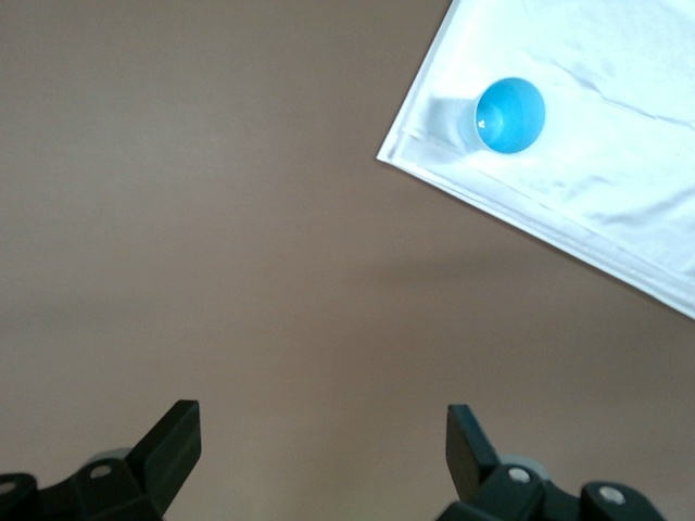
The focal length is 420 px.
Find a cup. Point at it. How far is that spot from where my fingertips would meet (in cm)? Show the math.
Where the fingertips would meet: pixel (324, 424), depth ≈ 16.4 cm
Cup: pixel (510, 114), depth ≈ 48.3 cm
Forward = object depth − fingertip depth = 48.3 − 16.4 = 31.9 cm
Right of the fingertips ≈ 19.5 cm
Down from the fingertips ≈ -23.6 cm
Straight-line distance = √(forward² + right² + down²) = √(31.9² + 19.5² + (-23.6)²) = 44.2 cm
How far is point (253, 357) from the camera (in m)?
0.561
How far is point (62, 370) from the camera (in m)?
0.549
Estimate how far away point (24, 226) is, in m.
0.505
